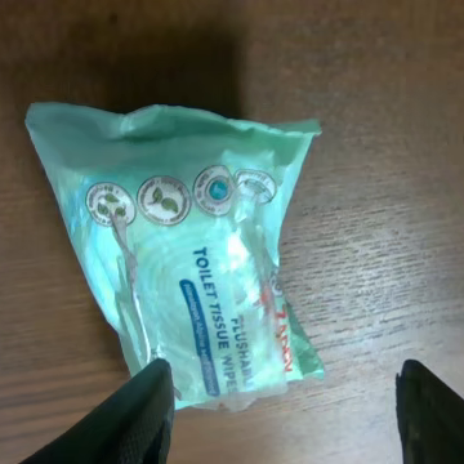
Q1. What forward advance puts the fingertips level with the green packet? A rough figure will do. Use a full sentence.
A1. In the pointing direction, the distance still to close between the jaws and the green packet is 3cm.

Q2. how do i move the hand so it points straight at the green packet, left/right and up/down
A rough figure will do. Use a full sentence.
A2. Getting the TCP in line with the green packet takes 3cm left and 4cm up.

